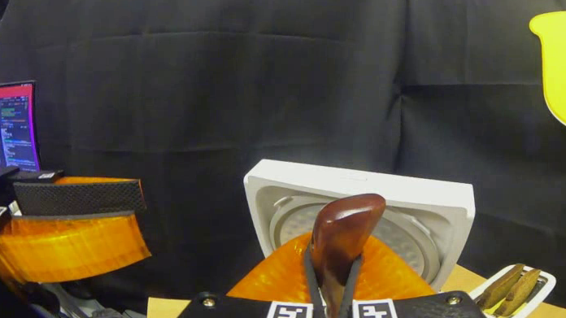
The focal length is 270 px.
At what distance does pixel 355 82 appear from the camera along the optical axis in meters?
0.775

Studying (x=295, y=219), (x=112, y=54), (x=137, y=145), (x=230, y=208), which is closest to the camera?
(x=295, y=219)

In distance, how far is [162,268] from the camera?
39.06 inches

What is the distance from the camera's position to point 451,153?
1.865ft

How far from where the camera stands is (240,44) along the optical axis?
0.787 m

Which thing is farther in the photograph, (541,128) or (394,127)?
(394,127)

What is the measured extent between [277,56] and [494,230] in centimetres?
90.4

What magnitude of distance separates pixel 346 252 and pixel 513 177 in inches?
23.04

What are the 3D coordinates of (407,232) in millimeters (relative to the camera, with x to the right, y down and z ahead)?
(90, 66, 173)

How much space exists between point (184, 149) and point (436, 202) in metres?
0.839

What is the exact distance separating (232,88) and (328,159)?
1.380 ft

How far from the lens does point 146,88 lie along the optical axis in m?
0.739

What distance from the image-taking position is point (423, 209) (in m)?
0.154

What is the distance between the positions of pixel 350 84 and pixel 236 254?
3.040 feet

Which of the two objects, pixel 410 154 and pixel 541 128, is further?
pixel 410 154

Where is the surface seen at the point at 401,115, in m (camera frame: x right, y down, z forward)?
(0.370, -0.151, 0.746)

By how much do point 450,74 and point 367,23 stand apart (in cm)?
36.6

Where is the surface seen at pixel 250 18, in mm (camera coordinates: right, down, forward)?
(-131, -524, 753)

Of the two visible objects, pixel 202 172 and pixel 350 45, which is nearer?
pixel 350 45

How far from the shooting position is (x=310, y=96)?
2.904ft

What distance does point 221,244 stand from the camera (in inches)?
41.17

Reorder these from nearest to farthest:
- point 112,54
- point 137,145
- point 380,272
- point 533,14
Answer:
point 380,272 < point 533,14 < point 112,54 < point 137,145

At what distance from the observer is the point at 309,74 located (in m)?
0.904
